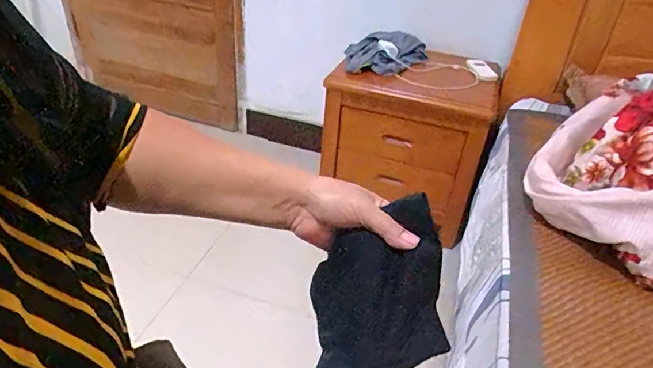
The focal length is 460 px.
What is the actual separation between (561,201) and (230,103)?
61.43 inches

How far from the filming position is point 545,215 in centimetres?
83.1

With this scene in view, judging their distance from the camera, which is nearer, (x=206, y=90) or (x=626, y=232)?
(x=626, y=232)

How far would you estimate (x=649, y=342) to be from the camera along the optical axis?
62.9cm

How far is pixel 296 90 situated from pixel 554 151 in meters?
1.203

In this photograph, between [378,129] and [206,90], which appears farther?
[206,90]

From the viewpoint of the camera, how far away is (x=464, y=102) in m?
1.315

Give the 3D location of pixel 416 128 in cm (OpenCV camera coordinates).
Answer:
(28.5, -17.6, 145.4)

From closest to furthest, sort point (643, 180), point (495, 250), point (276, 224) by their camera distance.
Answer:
point (276, 224), point (643, 180), point (495, 250)

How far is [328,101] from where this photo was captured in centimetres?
149.3

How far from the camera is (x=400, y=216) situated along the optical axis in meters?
0.417

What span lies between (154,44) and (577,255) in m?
1.814

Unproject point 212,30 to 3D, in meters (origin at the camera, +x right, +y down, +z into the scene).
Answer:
(-0.482, -0.644, 1.933)

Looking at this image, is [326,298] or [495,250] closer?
[326,298]

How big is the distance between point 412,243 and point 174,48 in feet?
6.121

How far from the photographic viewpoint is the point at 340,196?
0.411m

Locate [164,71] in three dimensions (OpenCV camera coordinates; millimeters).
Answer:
(-711, -494, 2010)

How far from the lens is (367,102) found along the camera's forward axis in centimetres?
140.3

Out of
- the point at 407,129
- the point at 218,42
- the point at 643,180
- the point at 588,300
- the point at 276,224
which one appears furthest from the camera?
the point at 218,42

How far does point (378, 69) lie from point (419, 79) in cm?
15.9

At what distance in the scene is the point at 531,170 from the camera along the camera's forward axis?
806 millimetres

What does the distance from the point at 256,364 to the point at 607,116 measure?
70.8 centimetres

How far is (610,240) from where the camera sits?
70.8 cm
